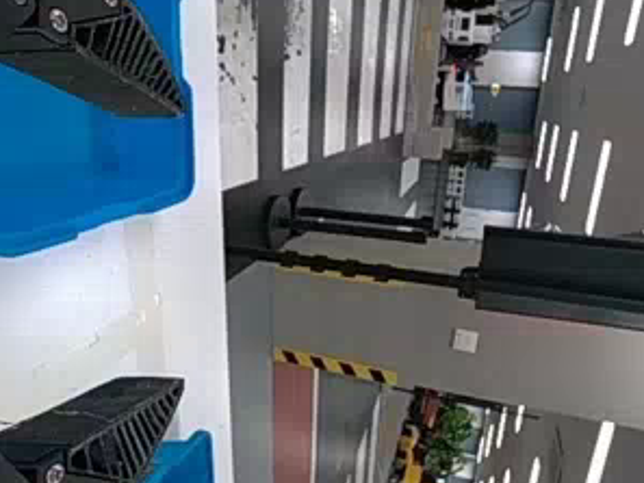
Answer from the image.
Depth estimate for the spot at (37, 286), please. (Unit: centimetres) about 44.2 centimetres
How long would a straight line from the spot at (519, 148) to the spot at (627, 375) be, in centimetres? about 1118.6 centimetres
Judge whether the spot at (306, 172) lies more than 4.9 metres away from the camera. no
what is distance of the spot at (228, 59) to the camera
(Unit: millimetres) about 2088 millimetres
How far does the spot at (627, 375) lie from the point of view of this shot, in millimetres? about 2296 millimetres
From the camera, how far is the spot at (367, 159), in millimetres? about 4788 millimetres
